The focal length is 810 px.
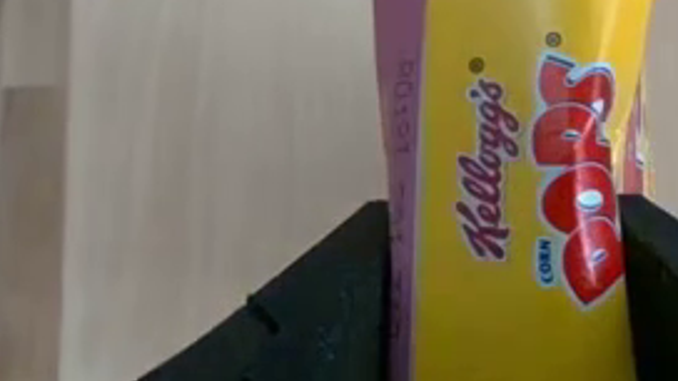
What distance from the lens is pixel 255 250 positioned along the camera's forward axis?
0.232 metres

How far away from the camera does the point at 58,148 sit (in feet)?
1.245

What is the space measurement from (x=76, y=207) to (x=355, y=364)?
16.8 centimetres

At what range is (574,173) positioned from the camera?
0.082 metres

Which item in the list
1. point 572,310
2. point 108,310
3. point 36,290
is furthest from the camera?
point 36,290

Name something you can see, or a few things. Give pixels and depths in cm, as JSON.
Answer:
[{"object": "narrow printed side panel", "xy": [402, 143], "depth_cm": 8.8}]

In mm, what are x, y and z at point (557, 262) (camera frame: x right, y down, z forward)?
(22, 7, 82)

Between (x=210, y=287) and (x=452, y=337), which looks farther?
(x=210, y=287)

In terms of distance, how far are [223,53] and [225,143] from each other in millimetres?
26

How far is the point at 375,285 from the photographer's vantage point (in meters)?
0.087

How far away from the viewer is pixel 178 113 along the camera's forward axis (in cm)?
23.3

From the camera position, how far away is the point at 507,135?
8.3 cm

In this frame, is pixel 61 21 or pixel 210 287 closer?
pixel 210 287

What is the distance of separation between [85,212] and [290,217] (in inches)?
2.18

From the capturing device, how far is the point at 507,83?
8.3cm

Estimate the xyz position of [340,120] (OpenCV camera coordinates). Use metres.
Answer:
(0.001, -0.020, 0.234)

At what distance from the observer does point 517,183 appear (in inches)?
3.24
